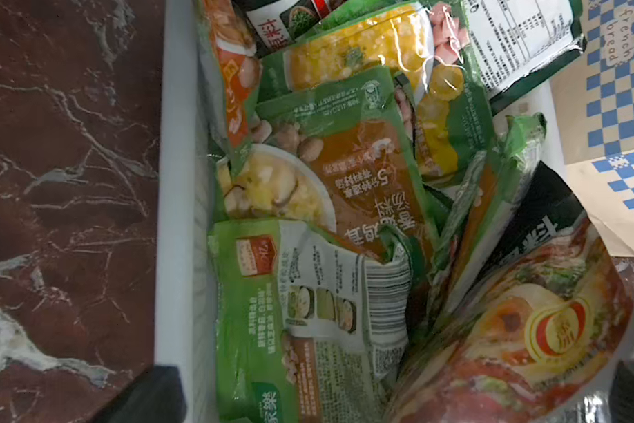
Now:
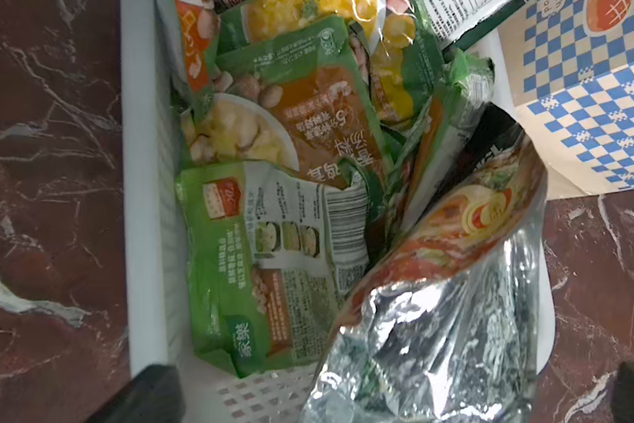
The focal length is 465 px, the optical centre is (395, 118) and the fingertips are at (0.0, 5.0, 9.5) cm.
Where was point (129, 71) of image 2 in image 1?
[168, 115]
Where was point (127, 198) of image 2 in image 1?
[159, 248]
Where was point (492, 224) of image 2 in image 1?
[563, 354]
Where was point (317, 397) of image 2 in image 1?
out of view
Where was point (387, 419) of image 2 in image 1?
out of view
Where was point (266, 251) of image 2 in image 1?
[299, 318]
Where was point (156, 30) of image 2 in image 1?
[198, 79]
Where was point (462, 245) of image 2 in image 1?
[528, 377]
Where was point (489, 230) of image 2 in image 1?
[561, 363]
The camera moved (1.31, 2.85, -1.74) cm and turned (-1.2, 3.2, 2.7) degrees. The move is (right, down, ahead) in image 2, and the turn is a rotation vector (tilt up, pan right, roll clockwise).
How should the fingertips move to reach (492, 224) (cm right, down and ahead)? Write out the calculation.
Match in image 1: (563, 354)
Lens distortion: small
Without the rotation = (563, 354) rotated by (1.2, -3.2, -2.7) degrees = (543, 330)
Disparity in y = 330 − 224 = 106 px
Pixels from centre = 330 − 118 = 212 px
Depth = (focal length × move down − pixels from centre × move ahead) ÷ disparity = (465 × 2.85 − 212 × (-1.74)) ÷ 106 = (1325.25 − (-368.88)) ÷ 106 = 1694.13 ÷ 106 = 16.0 cm
Right of the camera ≈ 3.3 cm
Down from the camera ≈ 3.4 cm
From the fingertips = (right, down, depth) − fingertips = (3.3, 3.4, 16.0) − (0.0, 5.0, 9.5) = (3.3, -1.6, 6.5) cm
Between the fingers? no
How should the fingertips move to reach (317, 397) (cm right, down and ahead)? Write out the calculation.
Match in image 1: out of view, so can't triangulate
Estimated depth ≈ 16.2 cm
Right of the camera ≈ -2.7 cm
Down from the camera ≈ 9.1 cm
From the fingertips = (right, down, depth) − fingertips = (-2.7, 9.1, 16.2) − (0.0, 5.0, 9.5) = (-2.7, 4.1, 6.7) cm
Between the fingers? no
